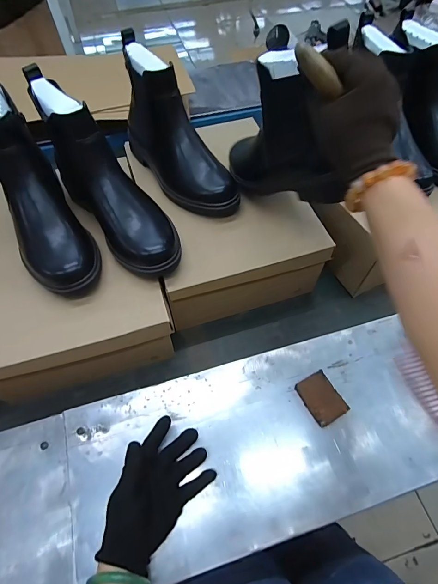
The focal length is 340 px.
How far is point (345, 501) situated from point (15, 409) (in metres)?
0.472

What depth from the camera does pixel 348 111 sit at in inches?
12.00

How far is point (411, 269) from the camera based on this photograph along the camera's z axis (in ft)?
0.948

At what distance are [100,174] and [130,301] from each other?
0.548 ft

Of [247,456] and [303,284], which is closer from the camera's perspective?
[247,456]

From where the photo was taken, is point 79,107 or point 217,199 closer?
point 79,107

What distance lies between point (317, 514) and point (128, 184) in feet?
1.625

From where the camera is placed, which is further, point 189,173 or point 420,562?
point 420,562

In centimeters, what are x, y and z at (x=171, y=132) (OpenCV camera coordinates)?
(-7.0, -23.6, 50.4)

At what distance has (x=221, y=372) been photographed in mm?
512

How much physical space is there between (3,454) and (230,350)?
345 mm

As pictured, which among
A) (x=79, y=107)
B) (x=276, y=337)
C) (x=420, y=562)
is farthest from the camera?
(x=420, y=562)

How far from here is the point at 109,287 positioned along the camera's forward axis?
1.537 ft

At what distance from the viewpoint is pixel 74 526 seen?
0.417 metres

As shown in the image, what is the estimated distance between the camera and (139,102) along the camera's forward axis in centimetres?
51.2

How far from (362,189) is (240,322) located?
0.326 m

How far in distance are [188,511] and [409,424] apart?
1.054 ft

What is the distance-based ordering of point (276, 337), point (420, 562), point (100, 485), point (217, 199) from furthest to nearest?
point (420, 562) > point (276, 337) > point (217, 199) > point (100, 485)

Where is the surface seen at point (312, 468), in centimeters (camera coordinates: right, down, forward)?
(12.4, 23.3, 44.9)

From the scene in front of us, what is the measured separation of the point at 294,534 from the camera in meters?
0.419

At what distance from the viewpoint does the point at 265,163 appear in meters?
0.462

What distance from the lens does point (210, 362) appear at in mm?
538

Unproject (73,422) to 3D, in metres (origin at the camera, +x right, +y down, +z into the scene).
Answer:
(-0.203, 0.182, 0.475)
